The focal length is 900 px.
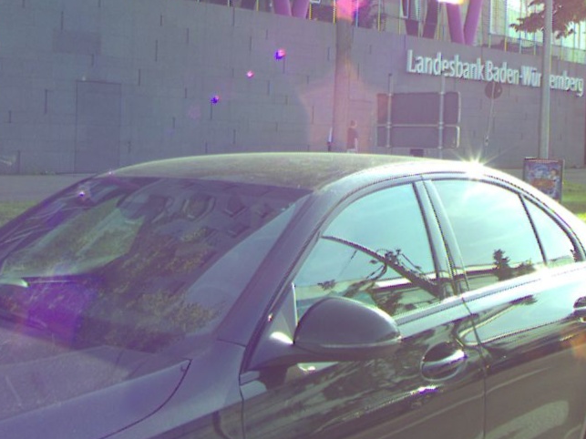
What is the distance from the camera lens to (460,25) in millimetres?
37408

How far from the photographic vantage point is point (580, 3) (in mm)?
21354

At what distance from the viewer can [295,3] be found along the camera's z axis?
98.0ft

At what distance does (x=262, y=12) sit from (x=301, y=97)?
3.19 meters

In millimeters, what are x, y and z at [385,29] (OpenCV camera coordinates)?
(3236, -6585, 33173)

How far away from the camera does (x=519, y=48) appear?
133ft

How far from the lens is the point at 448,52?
36.6m

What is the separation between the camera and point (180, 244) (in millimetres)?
4061

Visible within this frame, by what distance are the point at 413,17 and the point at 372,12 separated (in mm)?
2629

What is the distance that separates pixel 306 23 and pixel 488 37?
45.5 ft

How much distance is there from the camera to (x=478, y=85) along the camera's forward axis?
126 ft

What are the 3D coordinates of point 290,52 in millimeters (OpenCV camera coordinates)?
(-126, -5178, 29329)

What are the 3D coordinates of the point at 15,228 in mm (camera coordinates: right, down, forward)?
(-1057, 42, 3356)

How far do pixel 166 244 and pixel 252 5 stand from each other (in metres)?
24.7

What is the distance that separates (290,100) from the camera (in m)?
29.5

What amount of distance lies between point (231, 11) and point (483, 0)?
49.1 feet

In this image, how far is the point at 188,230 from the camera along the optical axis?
4.12 m
